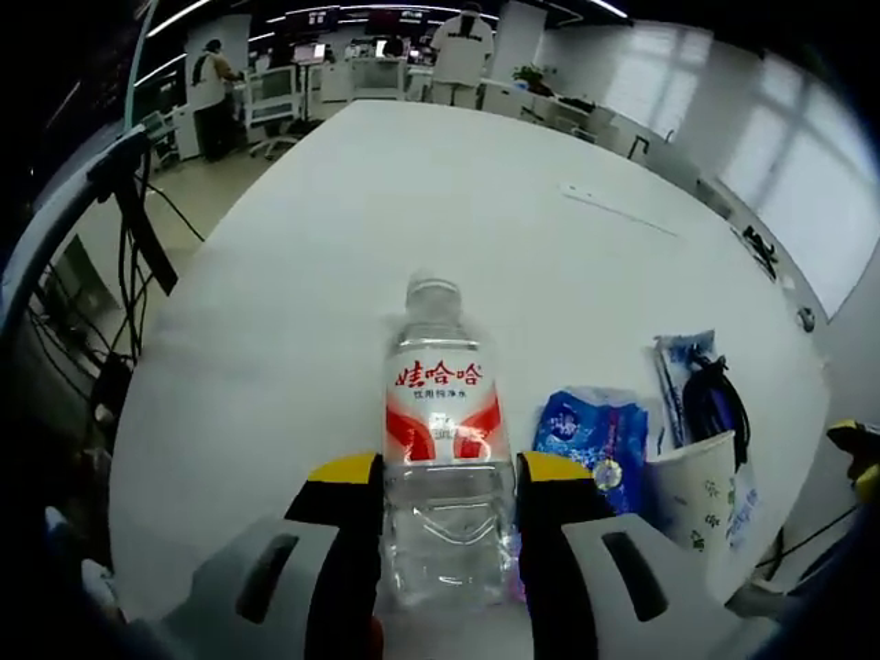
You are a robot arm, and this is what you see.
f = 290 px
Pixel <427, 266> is 0.0 centimeters above the work surface.
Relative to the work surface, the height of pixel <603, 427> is 1.7 centimeters.
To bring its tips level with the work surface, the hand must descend 3.1 centimeters.
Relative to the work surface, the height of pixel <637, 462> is 2.5 centimeters.
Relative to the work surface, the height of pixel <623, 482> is 1.8 centimeters.
